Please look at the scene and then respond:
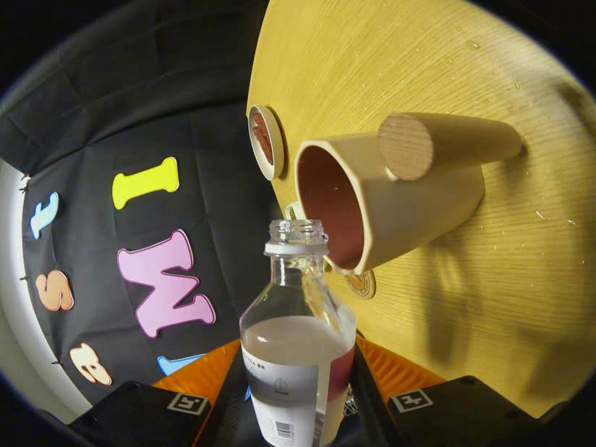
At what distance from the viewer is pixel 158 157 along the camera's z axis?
0.799 meters

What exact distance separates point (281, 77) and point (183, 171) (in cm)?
55.5

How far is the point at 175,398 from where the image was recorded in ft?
0.180

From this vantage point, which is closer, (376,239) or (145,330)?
(376,239)

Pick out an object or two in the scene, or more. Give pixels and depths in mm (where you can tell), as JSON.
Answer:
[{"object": "small round patterned disc", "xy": [364, 286], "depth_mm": 358}, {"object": "round coaster", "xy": [265, 142]}, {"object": "beige cup", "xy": [403, 205], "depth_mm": 114}, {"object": "wooden table", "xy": [483, 299], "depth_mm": 162}, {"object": "thick round wooden handle", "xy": [447, 144]}, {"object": "clear bottle", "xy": [296, 335]}]

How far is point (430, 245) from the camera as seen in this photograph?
22.2cm

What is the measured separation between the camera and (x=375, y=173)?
0.349 ft

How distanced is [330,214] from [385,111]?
159 mm

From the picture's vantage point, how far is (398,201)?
112 millimetres

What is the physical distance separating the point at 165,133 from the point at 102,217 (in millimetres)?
476

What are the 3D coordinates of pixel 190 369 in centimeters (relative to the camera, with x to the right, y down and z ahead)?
(-5.3, 7.9, 8.4)

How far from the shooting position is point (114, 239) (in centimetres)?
67.4

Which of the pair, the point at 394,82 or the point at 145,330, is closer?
the point at 394,82

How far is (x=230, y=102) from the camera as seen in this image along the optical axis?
0.939m

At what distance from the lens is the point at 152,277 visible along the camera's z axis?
2.157ft

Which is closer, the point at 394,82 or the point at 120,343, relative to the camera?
the point at 394,82

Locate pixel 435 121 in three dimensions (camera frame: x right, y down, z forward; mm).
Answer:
(47, -42, 66)

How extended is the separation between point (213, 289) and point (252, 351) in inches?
26.01
